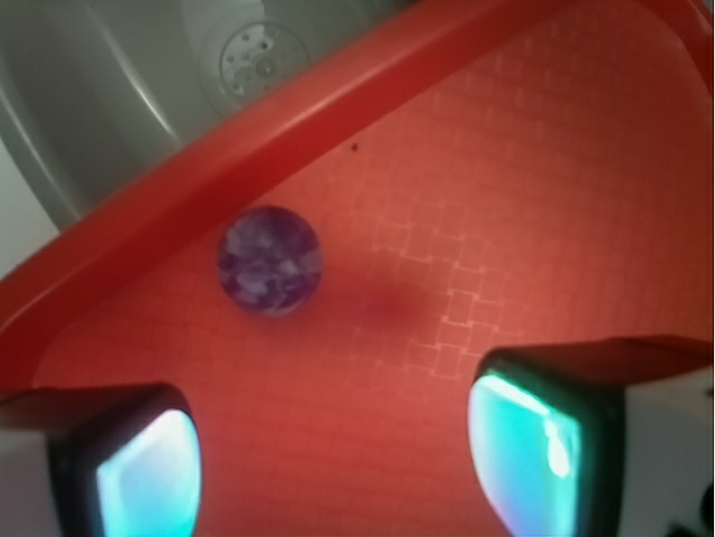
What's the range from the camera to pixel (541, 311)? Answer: Roughly 12.3 cm from the viewpoint.
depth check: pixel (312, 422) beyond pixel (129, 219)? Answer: yes
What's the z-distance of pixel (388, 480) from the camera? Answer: About 12.3 cm from the camera.
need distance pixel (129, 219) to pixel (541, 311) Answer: approx 13.0 cm
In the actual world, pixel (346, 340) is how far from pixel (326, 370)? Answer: 1.2 cm
